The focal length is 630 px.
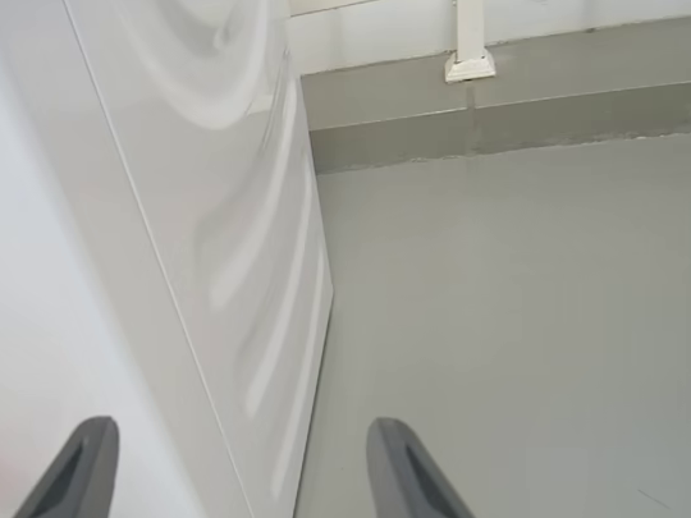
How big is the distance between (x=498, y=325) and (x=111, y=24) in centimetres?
51.0

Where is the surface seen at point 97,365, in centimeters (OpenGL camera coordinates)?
(-10.5, -4.5, -25.1)

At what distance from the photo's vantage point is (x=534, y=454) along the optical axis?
536 mm

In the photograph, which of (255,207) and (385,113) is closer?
(255,207)

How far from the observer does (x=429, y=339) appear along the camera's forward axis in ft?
2.165

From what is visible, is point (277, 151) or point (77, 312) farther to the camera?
point (277, 151)

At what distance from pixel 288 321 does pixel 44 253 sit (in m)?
0.294

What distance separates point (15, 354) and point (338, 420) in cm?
37.7

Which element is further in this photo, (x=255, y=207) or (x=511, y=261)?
(x=511, y=261)

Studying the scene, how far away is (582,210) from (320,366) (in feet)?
1.243

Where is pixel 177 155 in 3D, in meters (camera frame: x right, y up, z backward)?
(-0.081, 0.050, -0.300)

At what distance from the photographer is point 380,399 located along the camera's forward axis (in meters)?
0.598

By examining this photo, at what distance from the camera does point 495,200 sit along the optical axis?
857 millimetres

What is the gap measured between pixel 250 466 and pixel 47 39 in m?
0.280

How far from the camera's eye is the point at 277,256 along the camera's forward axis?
47.6 centimetres

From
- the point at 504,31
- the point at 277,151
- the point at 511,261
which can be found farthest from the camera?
the point at 504,31

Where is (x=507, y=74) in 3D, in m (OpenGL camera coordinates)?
(0.216, 0.249, -0.955)

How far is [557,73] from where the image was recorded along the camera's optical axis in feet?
3.075

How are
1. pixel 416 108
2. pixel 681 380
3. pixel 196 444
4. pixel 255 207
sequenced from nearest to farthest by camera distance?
pixel 196 444 < pixel 255 207 < pixel 681 380 < pixel 416 108

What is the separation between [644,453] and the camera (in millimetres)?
527

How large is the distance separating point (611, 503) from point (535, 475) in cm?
5.5

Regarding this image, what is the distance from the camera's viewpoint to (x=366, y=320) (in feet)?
2.279

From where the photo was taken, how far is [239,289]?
1.261 feet
